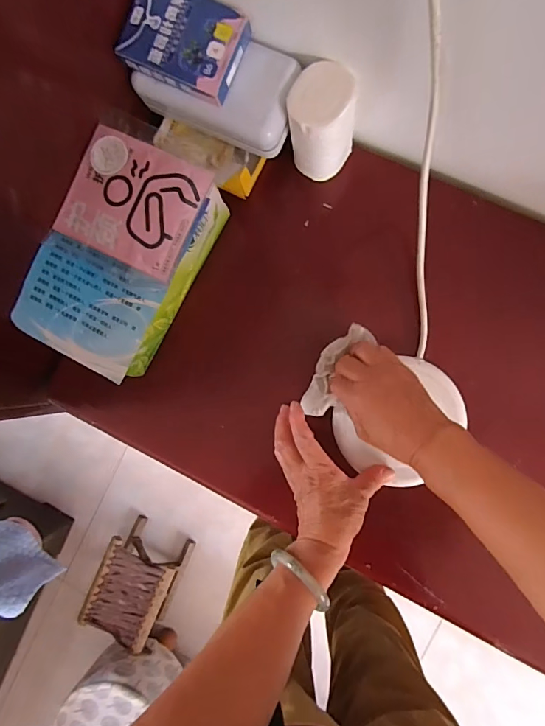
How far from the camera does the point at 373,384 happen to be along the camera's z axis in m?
0.412

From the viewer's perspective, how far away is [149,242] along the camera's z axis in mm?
417

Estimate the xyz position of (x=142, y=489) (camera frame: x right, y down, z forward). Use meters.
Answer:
(-0.387, 0.379, 1.265)

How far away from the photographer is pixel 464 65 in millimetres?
342

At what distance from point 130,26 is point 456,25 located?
29.2 centimetres

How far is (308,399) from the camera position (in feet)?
1.598

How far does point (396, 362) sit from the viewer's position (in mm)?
432

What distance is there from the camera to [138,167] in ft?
1.380

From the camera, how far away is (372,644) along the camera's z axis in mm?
693

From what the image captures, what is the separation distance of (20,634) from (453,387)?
4.938 ft

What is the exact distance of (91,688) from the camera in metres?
1.011

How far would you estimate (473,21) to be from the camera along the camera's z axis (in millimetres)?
311

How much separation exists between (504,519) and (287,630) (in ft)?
0.647

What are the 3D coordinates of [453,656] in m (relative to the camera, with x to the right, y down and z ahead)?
(0.531, 0.858, 1.238)

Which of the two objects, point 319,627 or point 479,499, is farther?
point 319,627

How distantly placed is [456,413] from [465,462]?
0.409 feet

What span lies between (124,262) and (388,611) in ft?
2.617

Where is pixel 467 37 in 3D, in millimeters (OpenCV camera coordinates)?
(149, -249, 321)

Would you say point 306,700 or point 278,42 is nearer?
point 278,42

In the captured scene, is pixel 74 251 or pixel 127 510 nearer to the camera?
pixel 74 251

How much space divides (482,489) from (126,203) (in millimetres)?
417

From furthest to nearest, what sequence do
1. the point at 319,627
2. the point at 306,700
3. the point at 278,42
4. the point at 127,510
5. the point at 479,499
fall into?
the point at 127,510 > the point at 319,627 > the point at 306,700 > the point at 278,42 > the point at 479,499

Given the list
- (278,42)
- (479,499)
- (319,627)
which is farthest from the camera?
(319,627)
